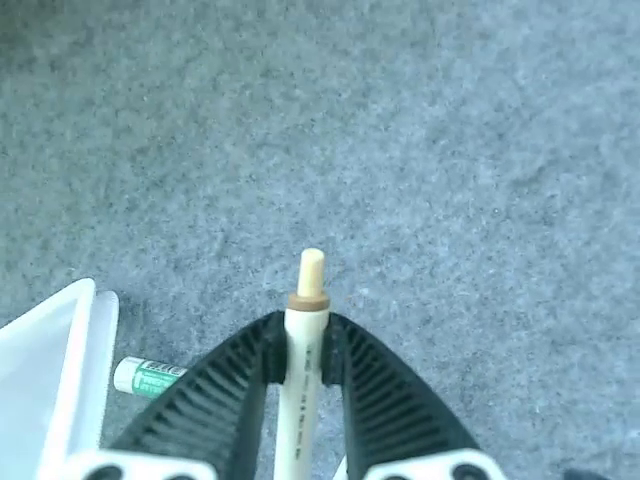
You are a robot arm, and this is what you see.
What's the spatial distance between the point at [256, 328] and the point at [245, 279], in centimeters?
13.1
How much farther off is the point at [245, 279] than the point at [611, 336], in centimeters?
5.0
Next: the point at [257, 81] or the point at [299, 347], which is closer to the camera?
point at [299, 347]
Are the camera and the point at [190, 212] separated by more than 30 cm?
No
